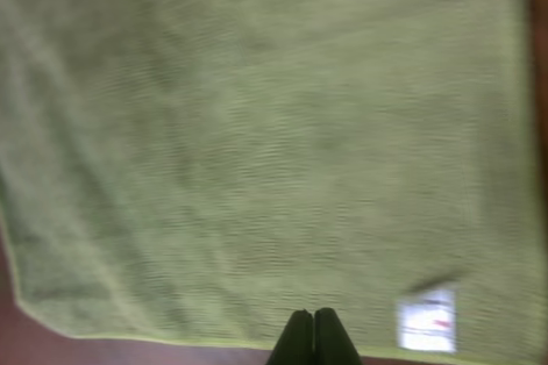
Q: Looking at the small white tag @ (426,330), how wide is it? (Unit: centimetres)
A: ~2.4 cm
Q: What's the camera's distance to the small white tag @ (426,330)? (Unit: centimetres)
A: ~17.2 cm
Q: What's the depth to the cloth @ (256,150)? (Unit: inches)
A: ~7.0 in
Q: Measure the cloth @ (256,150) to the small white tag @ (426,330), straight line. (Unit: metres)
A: ~0.114 m
